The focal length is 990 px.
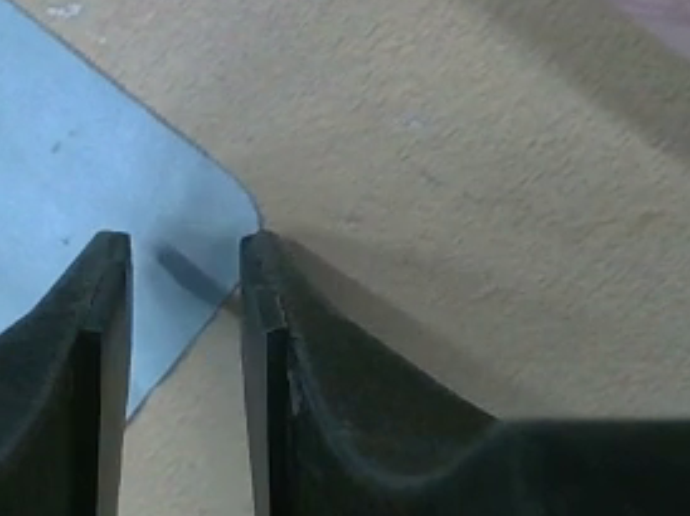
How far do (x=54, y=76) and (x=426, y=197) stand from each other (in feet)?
0.199

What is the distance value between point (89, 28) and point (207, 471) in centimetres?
7.8

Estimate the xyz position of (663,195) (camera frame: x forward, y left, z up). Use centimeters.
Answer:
(13.7, -4.1, 0.9)

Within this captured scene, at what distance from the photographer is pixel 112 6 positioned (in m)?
0.144

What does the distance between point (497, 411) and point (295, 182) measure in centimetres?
4.5

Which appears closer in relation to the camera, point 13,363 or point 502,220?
point 13,363

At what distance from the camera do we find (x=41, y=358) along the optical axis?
0.302ft

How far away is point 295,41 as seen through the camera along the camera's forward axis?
0.140 m

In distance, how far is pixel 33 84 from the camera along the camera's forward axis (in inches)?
5.96

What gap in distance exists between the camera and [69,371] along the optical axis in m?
0.090

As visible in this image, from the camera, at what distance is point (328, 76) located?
141 millimetres

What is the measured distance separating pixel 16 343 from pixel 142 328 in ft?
0.223

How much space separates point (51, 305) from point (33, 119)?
0.183 ft

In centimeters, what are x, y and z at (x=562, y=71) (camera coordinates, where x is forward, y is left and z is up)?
(13.4, -2.8, 2.5)

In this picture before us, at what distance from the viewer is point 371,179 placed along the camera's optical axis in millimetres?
145

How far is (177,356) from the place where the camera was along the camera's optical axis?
0.540 ft

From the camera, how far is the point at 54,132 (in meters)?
0.154

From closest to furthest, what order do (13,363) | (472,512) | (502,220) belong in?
(472,512) → (13,363) → (502,220)

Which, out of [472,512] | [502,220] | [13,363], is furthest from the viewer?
[502,220]

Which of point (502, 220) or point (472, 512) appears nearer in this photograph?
point (472, 512)

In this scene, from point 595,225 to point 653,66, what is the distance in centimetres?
2.3

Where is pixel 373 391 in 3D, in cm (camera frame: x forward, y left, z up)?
(9.0, -0.2, -1.1)
